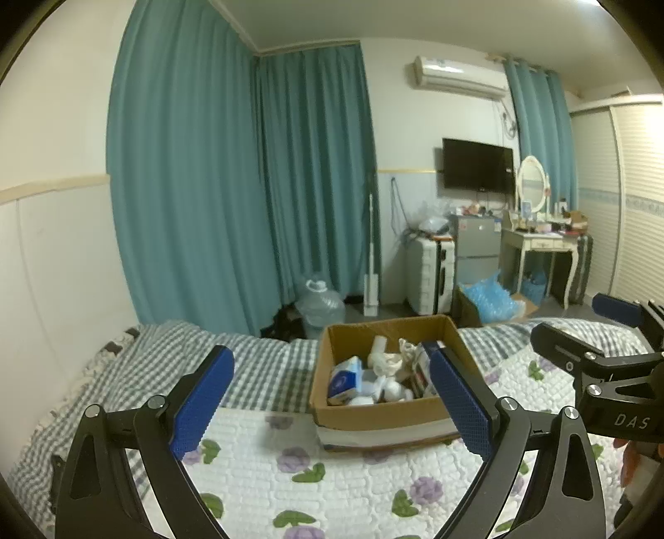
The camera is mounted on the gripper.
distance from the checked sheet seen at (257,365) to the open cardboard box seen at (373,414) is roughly 30.4cm
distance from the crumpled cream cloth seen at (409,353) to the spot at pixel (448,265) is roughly 148.5cm
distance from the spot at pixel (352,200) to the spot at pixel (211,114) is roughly 131.4cm
